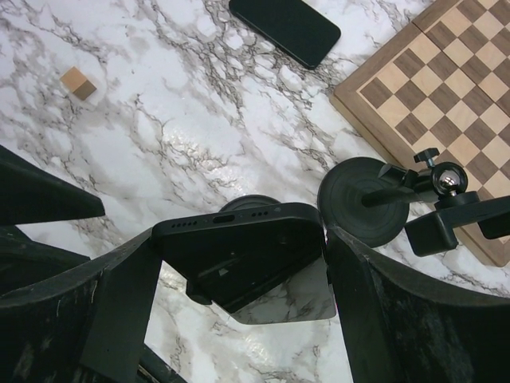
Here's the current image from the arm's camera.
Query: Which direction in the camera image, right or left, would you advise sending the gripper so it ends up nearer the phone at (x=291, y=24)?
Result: right
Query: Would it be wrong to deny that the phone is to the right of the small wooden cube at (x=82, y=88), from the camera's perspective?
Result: yes
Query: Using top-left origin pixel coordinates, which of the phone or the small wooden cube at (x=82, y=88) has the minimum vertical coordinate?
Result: the phone
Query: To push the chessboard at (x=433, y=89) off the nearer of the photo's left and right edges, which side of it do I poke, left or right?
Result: left
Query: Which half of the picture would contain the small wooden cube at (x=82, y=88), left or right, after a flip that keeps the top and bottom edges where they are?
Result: right
